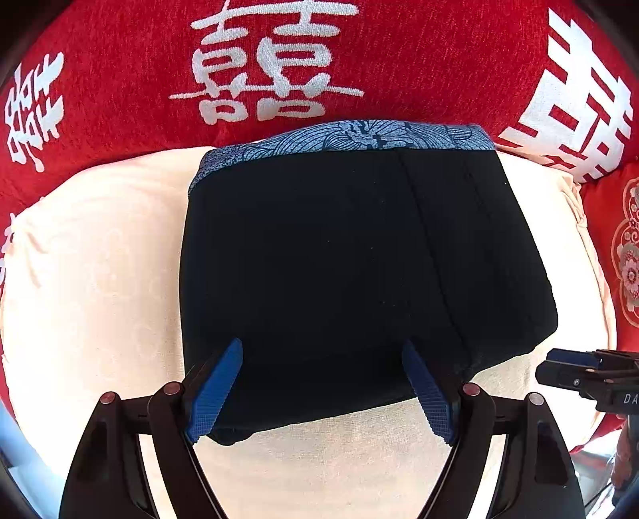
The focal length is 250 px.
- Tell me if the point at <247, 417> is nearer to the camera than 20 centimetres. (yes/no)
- Yes
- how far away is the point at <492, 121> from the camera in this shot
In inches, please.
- 7.4 inches, roughly.
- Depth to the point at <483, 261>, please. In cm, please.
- Somewhere near 13.5 centimetres.
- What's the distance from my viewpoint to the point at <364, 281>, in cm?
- The depth is 13.1 centimetres.
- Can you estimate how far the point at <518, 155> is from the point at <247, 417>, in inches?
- roughly 16.6 inches
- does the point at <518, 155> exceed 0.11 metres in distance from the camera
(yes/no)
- Yes
